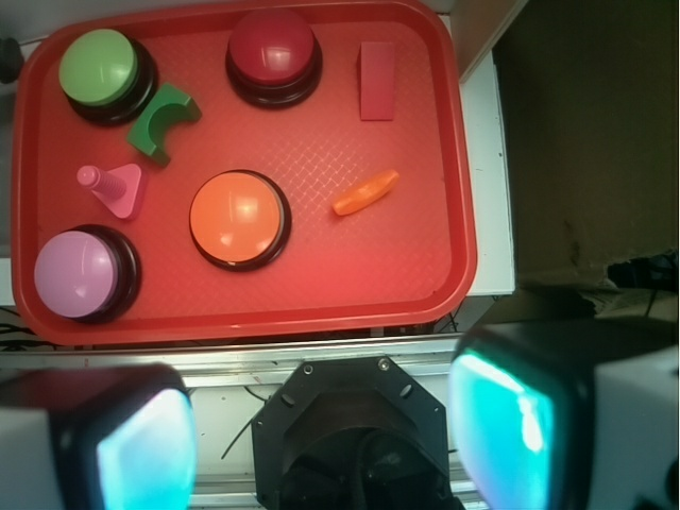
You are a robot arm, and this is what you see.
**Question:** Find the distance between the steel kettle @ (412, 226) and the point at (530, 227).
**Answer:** This image doesn't seem to have a steel kettle in it.

**Question:** How far does the point at (248, 378) lie from the point of view of this shot?
**Answer:** ~305 mm

**Question:** I'd like to know the distance between the point at (556, 139) and the point at (148, 292).
**Answer:** ~401 mm

**Question:** Locate an orange button and estimate the distance from the camera (mm).
**Answer:** (237, 218), 282 mm

